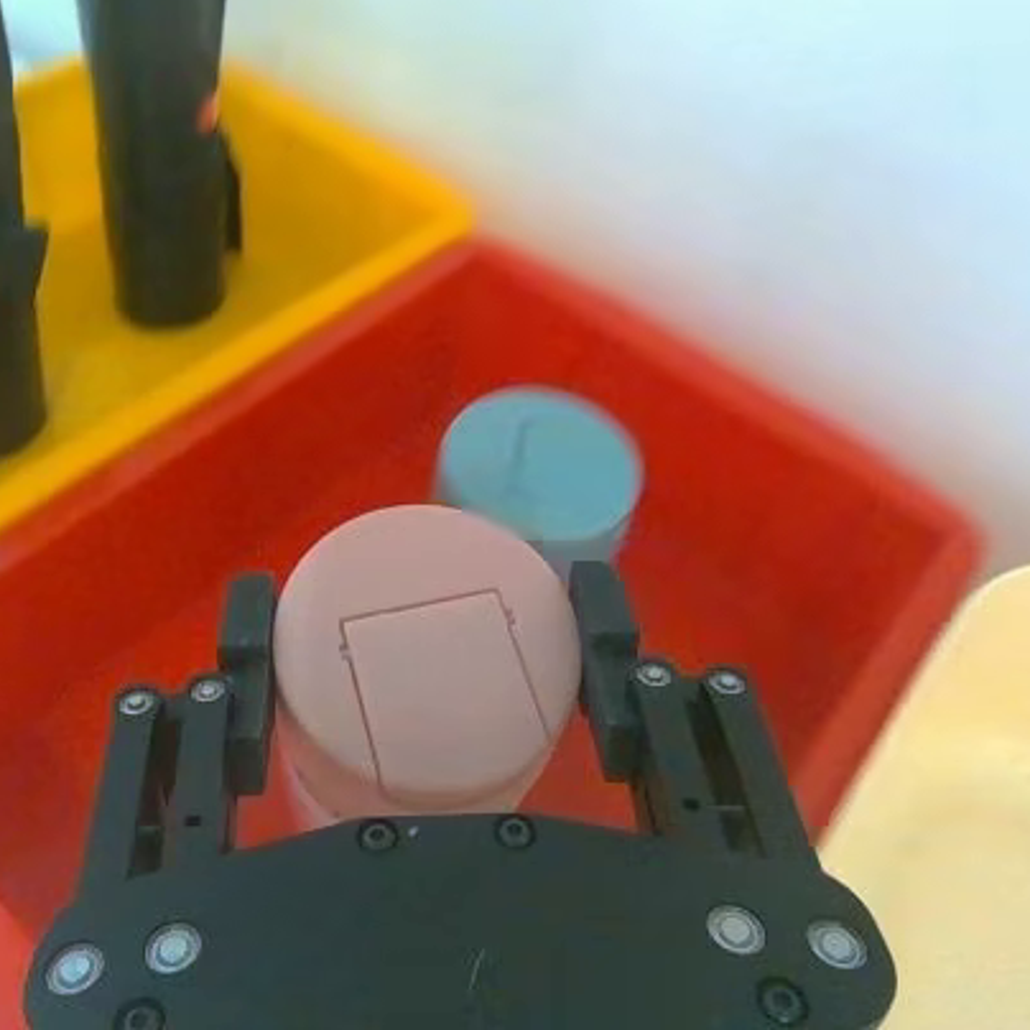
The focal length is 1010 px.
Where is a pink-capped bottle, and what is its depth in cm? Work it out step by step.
Location: (411, 687)
Edge pixels: (277, 665), (580, 653)
Size in pixels = sqrt((580 - 277)^2 + (665 - 653)^2) = 303 px
Real size: about 4.8 cm
Distance = focal length * real size / size in pixels = 1010 * 4.8 / 303 = 16.0 cm
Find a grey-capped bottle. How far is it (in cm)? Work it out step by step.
Location: (539, 475)
Edge pixels: (457, 417), (629, 516)
Size in pixels = sqrt((629 - 457)^2 + (516 - 417)^2) = 198 px
Real size: about 4.8 cm
Distance = focal length * real size / size in pixels = 1010 * 4.8 / 198 = 24.5 cm
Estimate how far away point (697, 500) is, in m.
0.312
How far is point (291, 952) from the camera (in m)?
0.108
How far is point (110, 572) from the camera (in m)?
0.263
